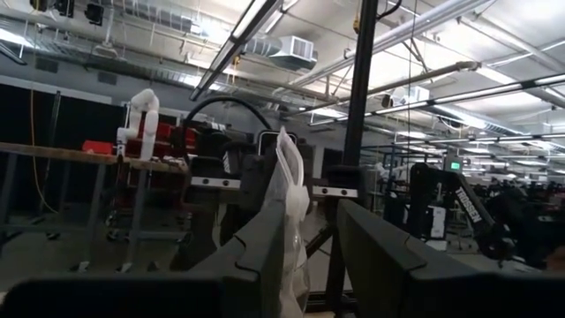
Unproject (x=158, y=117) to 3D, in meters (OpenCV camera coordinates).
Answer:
(-1.076, -0.380, 2.436)

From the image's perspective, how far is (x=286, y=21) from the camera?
3683 millimetres

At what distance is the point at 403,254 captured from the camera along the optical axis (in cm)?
6.5

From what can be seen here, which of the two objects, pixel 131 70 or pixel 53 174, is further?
pixel 131 70

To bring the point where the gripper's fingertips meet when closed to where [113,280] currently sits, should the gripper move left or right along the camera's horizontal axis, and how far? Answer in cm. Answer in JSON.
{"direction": "left", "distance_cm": 3.1}

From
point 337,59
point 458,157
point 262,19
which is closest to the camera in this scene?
point 262,19

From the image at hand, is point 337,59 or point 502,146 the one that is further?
point 502,146

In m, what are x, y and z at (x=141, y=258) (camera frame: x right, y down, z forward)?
(-1.335, 0.907, 2.658)

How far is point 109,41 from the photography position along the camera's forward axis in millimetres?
3765

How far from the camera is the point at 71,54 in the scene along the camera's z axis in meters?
4.20

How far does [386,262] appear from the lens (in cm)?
6.9

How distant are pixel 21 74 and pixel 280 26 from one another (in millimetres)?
3745

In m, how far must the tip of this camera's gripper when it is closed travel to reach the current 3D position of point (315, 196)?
0.18

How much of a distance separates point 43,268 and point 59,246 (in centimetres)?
51.2

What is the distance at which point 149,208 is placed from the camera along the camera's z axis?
323.6cm

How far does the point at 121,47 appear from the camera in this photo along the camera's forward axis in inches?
156.12

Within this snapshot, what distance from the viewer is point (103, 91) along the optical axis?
440.1cm

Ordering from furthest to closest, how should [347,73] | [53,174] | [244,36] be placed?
1. [347,73]
2. [53,174]
3. [244,36]

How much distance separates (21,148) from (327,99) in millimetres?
4269

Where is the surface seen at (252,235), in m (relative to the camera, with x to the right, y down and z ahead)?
(-0.008, 0.019, 0.074)

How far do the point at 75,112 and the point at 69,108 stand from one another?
9.1 cm

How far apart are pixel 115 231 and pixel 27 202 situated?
983mm

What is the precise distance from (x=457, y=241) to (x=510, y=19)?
12.020 ft

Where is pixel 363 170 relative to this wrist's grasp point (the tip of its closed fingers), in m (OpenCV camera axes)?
(0.077, -0.010, 0.206)

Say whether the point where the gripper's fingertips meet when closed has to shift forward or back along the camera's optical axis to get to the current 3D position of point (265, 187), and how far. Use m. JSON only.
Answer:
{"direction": "forward", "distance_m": 0.151}

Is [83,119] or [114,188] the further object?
[83,119]

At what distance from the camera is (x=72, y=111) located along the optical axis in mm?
3813
